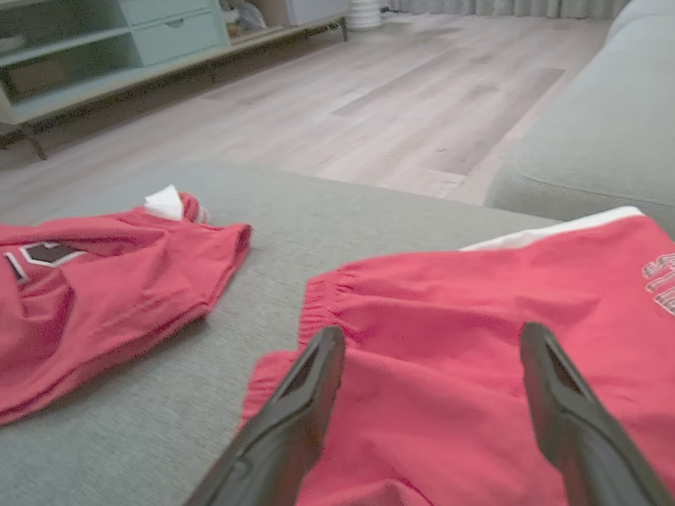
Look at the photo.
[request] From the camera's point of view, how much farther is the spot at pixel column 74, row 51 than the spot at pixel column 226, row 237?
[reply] Around 169 cm deeper.
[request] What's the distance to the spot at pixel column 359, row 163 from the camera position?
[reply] Looks like 141 cm.
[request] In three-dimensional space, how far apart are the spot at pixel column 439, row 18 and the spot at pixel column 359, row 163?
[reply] It's about 243 cm.
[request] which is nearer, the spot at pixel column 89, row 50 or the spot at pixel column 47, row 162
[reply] The spot at pixel column 47, row 162 is nearer the lens.
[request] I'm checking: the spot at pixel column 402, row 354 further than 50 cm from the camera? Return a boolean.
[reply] false
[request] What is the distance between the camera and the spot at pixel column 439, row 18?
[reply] That's 326 cm.
